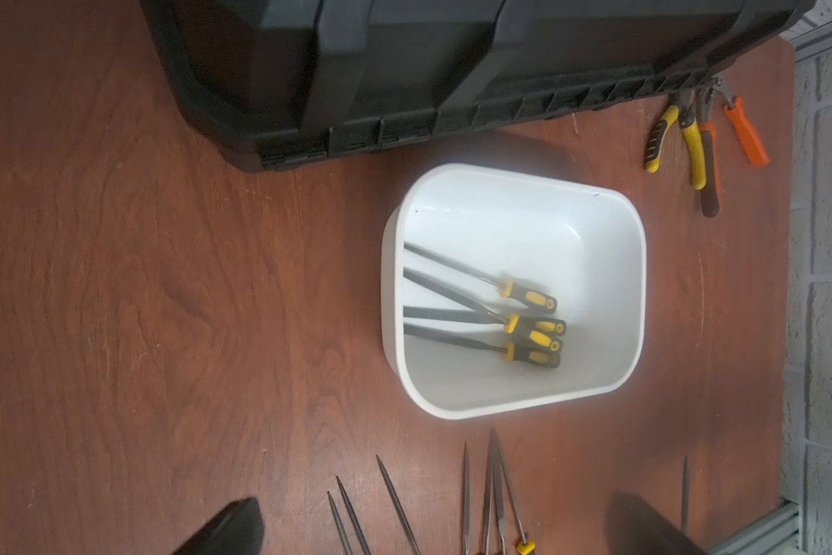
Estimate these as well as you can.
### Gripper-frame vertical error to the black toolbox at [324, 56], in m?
Up: 0.098 metres.

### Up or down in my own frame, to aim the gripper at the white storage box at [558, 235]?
Down.

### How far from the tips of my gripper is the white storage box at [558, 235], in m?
Around 0.327 metres.

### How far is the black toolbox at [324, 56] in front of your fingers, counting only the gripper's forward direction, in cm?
Around 7.7 centimetres.

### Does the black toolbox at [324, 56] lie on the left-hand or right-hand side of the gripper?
Left.

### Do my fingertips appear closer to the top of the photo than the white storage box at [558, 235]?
No.

